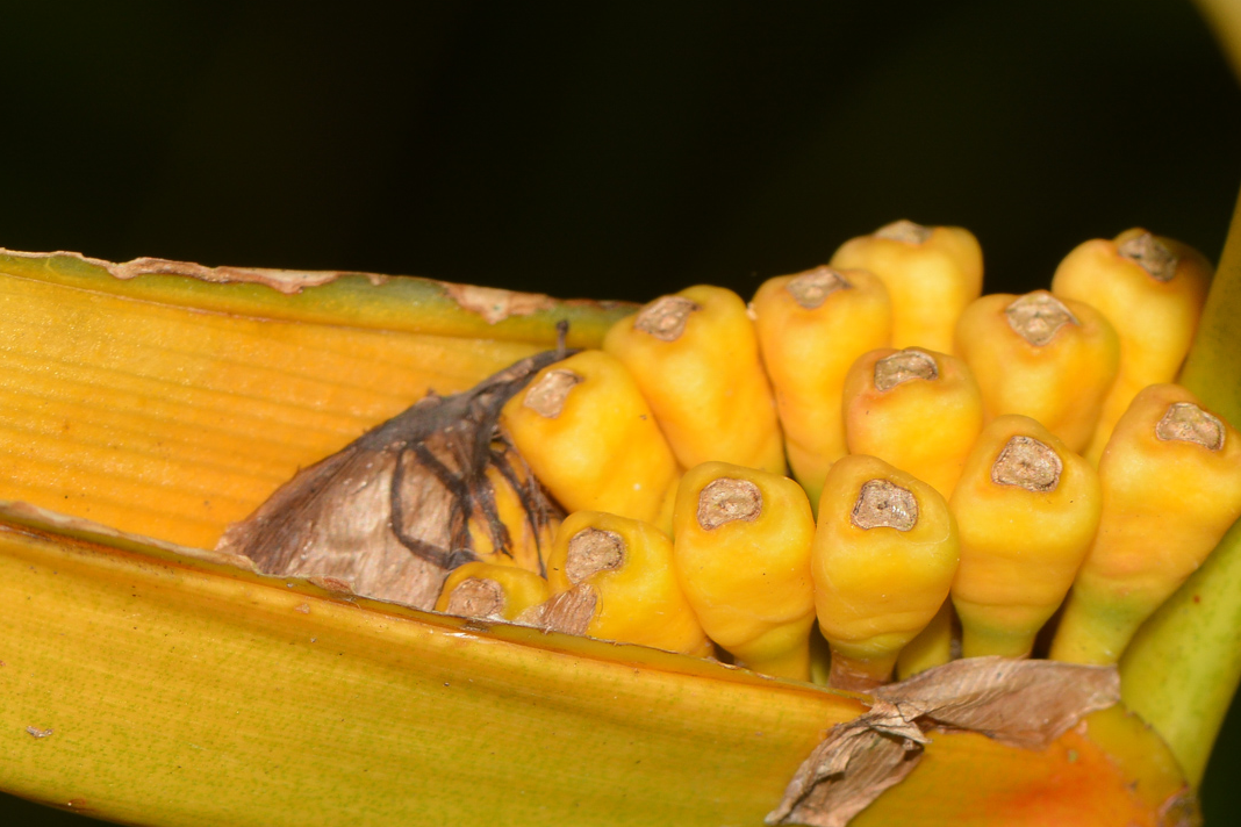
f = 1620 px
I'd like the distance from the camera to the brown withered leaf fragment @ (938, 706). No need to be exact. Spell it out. Nine centimetres
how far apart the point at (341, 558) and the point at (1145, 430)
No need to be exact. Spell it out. Five centimetres
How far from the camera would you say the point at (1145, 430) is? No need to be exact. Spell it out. Nine centimetres
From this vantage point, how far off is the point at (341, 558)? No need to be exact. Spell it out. Nine centimetres
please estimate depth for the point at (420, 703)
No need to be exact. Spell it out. Eight centimetres
